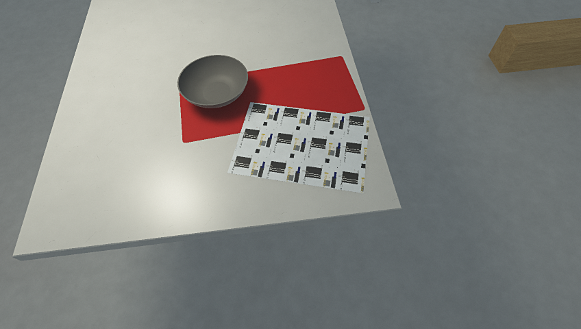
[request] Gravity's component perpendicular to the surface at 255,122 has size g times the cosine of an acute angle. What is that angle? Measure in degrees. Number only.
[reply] 0
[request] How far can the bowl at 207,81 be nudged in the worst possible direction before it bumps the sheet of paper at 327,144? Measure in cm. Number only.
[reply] 3.2
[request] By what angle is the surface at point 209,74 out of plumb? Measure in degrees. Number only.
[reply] 51
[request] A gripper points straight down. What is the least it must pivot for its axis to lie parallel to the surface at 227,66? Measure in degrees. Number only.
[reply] 37
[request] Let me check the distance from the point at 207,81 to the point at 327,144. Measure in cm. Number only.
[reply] 36.3
